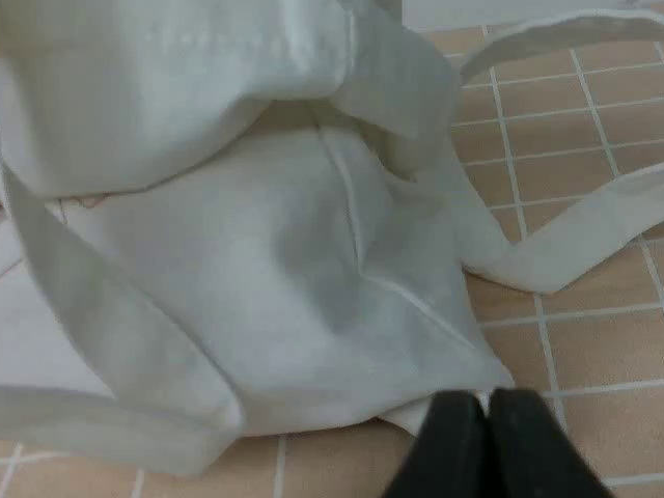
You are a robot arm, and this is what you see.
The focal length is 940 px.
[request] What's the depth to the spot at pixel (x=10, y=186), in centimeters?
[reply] 26.3 cm.
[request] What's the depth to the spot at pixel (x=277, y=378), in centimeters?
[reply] 27.6 cm.
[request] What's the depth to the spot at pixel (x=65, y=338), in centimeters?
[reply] 26.8 cm.
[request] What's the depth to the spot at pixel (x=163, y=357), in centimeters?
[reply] 27.5 cm.
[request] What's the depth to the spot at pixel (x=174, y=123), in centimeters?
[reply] 27.1 cm.
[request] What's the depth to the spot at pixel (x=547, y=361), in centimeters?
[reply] 33.1 cm.
